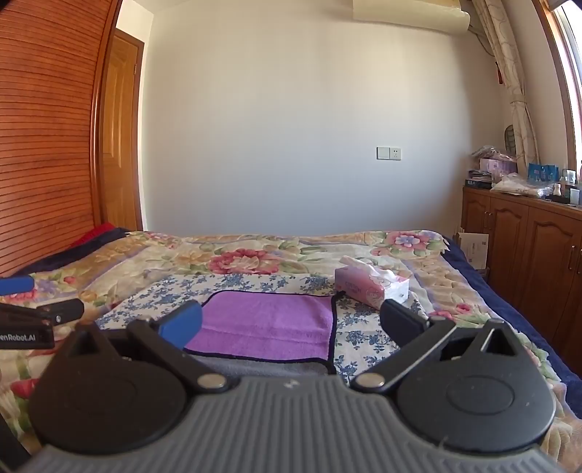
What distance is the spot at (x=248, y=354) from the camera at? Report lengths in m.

roughly 0.39 metres

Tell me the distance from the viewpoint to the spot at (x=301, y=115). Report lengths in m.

roughly 1.69 metres

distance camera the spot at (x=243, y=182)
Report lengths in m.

roughly 1.86 metres

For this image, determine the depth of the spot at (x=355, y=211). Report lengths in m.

roughly 1.81 metres

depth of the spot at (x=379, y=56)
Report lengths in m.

roughly 1.51 metres

